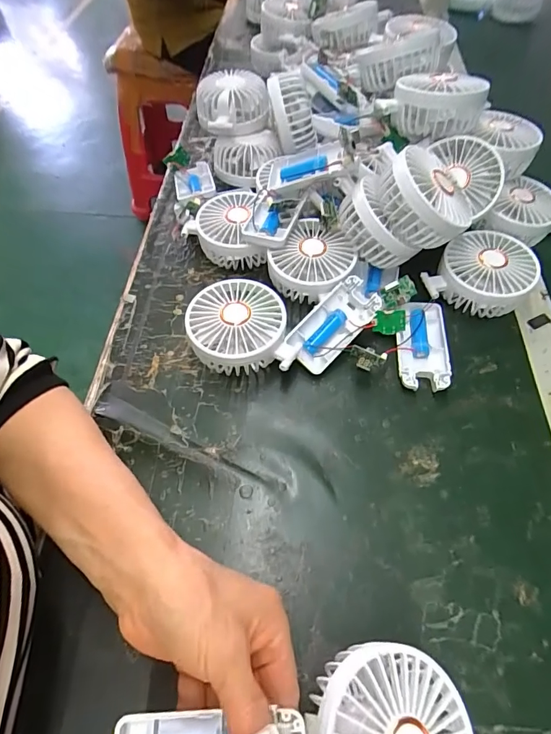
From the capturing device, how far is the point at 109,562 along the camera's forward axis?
0.744ft

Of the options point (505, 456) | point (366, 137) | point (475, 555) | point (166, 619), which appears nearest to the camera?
point (166, 619)

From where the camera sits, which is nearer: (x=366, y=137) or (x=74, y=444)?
(x=74, y=444)

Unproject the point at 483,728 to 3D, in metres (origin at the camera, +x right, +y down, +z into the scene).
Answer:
(0.125, 0.217, 0.255)

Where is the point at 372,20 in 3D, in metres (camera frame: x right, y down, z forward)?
(0.130, -0.465, 0.569)

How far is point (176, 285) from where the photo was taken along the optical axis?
450 mm

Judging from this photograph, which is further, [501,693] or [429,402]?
[429,402]

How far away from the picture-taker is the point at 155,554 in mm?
218

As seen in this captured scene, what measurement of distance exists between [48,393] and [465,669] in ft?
1.087

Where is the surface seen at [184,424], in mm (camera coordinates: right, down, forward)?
(-77, 49, 360)

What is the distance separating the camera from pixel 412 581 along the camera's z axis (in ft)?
0.972

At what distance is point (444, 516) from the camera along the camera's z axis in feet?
1.053

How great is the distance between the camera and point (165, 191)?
0.544m

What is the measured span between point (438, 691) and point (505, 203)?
0.447 metres

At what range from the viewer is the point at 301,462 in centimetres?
34.2

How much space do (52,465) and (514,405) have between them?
366 millimetres

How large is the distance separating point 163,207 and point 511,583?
0.515 metres

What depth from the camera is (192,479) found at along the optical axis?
335 mm

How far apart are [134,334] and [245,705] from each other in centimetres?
31.5

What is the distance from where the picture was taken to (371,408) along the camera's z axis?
1.222 feet

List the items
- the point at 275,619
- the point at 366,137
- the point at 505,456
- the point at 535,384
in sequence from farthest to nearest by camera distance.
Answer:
the point at 366,137 > the point at 535,384 > the point at 505,456 > the point at 275,619

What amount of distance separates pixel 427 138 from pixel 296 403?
306 millimetres

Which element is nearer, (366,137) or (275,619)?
(275,619)
